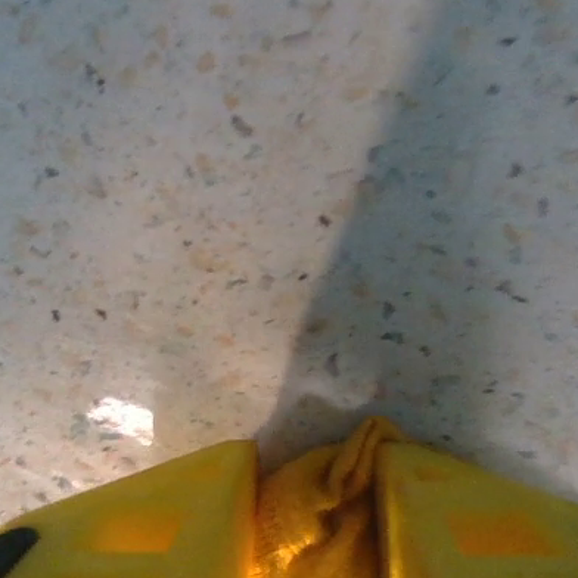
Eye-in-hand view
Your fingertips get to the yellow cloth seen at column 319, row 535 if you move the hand 1 millimeter to the right, 2 millimeters down and 10 millimeters back.
